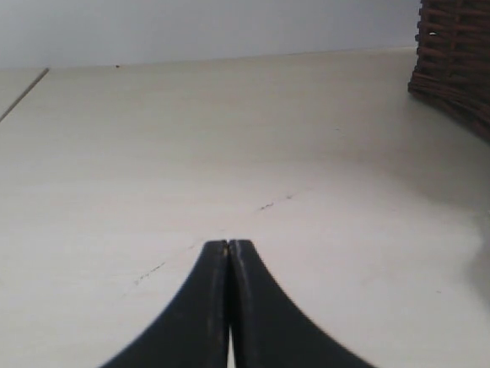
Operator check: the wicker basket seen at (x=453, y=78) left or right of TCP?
Right.
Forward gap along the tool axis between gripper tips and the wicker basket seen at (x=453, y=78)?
About 34.4 cm.
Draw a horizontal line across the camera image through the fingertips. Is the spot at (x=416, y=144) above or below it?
Above.
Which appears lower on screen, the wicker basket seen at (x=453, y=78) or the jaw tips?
The jaw tips.
